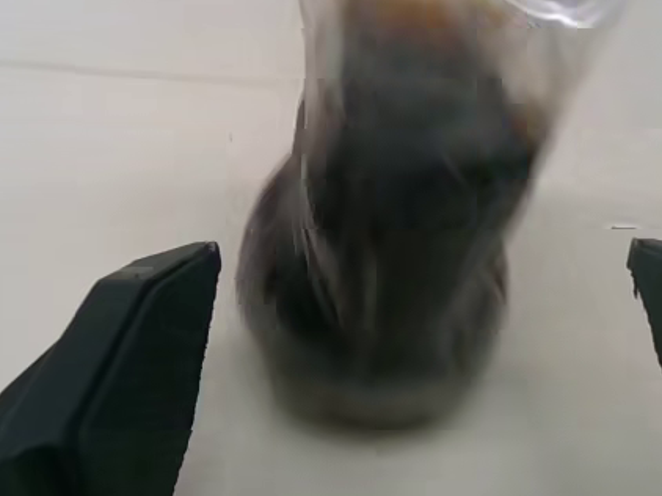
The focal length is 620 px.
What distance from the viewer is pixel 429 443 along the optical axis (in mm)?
109

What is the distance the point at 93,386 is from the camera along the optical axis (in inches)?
2.56

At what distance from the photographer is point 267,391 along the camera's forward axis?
11.4cm

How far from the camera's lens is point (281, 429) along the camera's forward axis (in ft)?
0.355

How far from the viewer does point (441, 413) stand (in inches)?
4.47

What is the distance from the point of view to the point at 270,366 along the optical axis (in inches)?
4.52

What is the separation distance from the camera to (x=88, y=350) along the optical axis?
0.068 meters

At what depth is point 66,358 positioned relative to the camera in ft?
0.220

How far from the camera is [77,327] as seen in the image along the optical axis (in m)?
0.070
